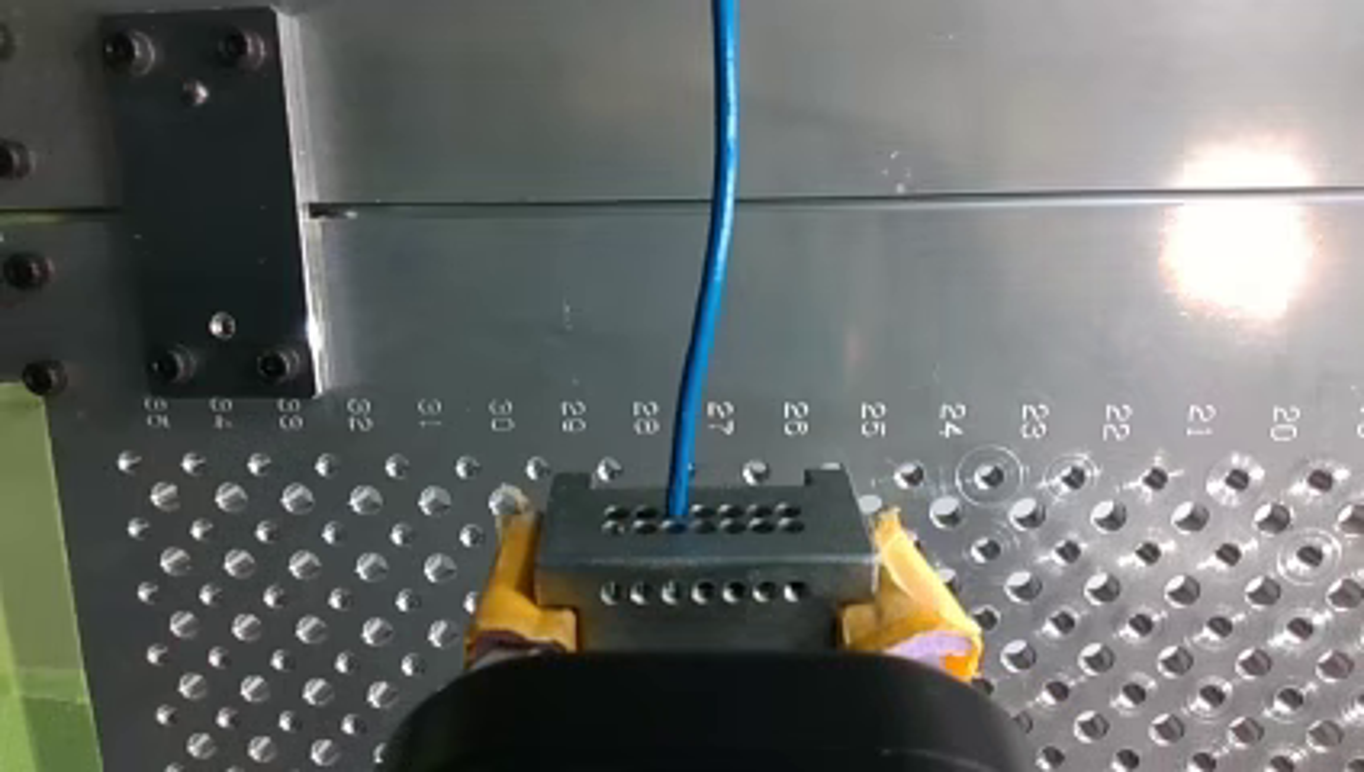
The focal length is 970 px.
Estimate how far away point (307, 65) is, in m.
0.249
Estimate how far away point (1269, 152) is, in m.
0.227
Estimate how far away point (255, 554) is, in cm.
28.2
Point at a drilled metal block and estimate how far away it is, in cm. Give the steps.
Pixel: (735, 577)
Edges: (538, 559), (873, 559)
Apparent size = 873 - 538 = 335 px
Real size ≈ 4.1 cm
Distance from the camera = focal length × real size / apparent size = 970 × 4.1 / 335 = 11.9 cm
